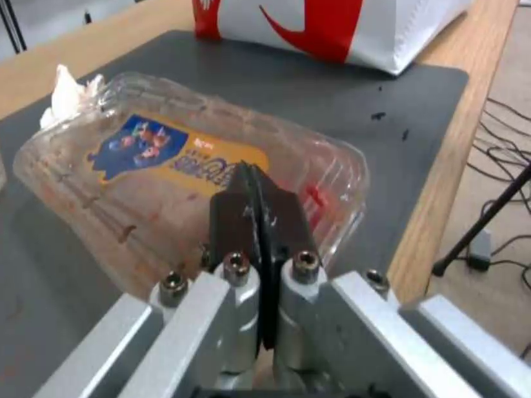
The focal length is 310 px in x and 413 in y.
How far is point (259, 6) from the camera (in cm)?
32.2
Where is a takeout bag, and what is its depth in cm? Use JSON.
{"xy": [353, 8], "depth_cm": 26.0}
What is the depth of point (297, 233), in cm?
10.3
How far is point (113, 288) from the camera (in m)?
0.169
